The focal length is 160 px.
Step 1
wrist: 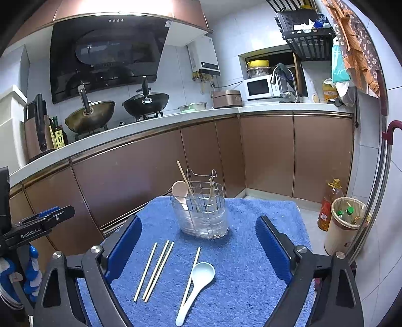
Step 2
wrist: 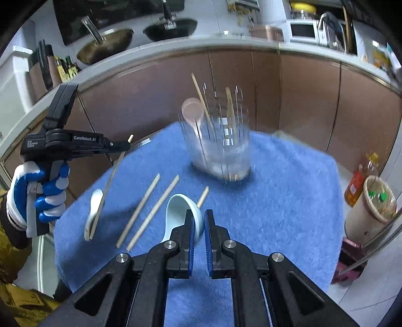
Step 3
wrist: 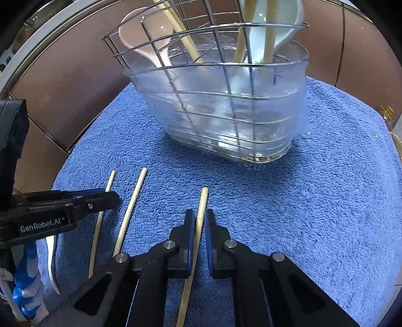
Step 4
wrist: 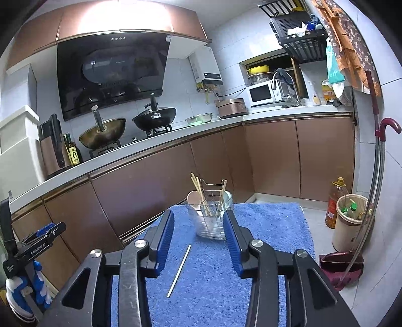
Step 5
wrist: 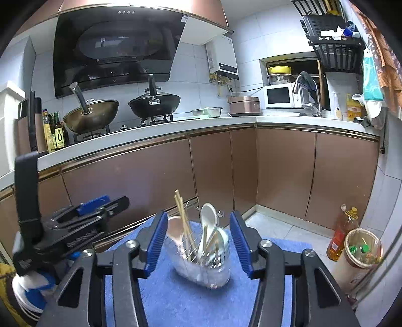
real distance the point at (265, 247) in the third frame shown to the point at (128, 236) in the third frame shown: 12.8 cm
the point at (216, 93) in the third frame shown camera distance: 9.0 cm
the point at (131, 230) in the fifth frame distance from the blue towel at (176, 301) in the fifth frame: 42.0 cm
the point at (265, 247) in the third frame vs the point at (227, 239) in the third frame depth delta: 2.0 cm
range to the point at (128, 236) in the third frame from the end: 13.6 cm
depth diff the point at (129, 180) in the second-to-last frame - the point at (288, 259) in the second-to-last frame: 59.0 cm
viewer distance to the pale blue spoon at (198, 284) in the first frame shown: 25.3 cm
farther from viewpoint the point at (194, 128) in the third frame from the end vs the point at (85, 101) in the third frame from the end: The point at (85, 101) in the third frame from the end
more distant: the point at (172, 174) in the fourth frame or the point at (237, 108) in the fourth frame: The point at (237, 108) in the fourth frame
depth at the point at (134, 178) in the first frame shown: 65.0 cm
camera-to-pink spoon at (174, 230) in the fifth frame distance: 31.3 cm
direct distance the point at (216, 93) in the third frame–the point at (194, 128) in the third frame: 4.8 cm
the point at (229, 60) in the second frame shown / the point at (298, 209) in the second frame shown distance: 72.9 cm
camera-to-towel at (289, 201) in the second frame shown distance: 24.8 cm
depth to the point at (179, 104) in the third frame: 11.5 cm
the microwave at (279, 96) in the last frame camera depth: 122.2 cm
